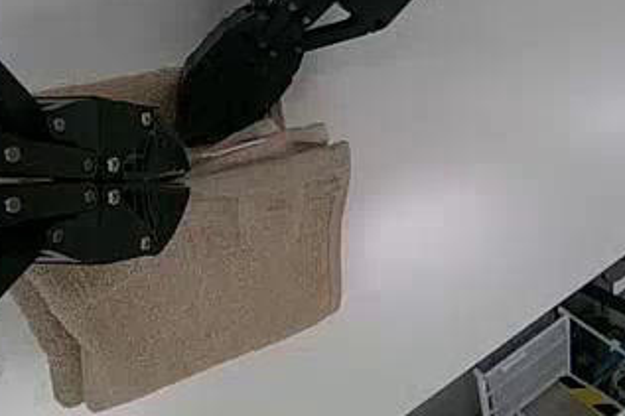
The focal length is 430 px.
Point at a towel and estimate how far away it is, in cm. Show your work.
Location: (140, 322)
Edge pixels: (31, 330), (343, 201)
Span in pixels = √((343 - 31)² + (330 - 201)²) = 338 px
Real span ≈ 21.6 cm
Depth = focal length · real span / span in pixels = 430 · 21.6 / 338 = 27.5 cm
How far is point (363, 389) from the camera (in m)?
0.438
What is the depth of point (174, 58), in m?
0.275
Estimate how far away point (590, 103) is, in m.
0.475
